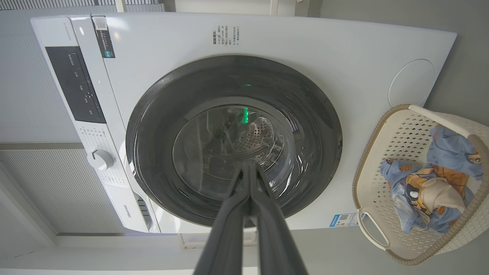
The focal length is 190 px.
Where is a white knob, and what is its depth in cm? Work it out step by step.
Pixel: (99, 157)
Opposite edges: (93, 150), (107, 169)
Apparent size = sqrt((107 - 93)^2 + (169 - 150)^2) = 24 px
Physical size: about 5.1 cm
Depth = focal length * physical size / apparent size = 190 * 5.1 / 24 = 40.4 cm
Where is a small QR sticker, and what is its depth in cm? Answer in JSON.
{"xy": [99, 19], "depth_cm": 29.5}
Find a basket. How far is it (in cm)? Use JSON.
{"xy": [399, 141], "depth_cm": 42.3}
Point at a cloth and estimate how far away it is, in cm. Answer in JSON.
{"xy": [452, 153], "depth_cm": 29.7}
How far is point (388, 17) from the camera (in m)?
0.531
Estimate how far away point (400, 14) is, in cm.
48.7
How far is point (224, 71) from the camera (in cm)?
30.8
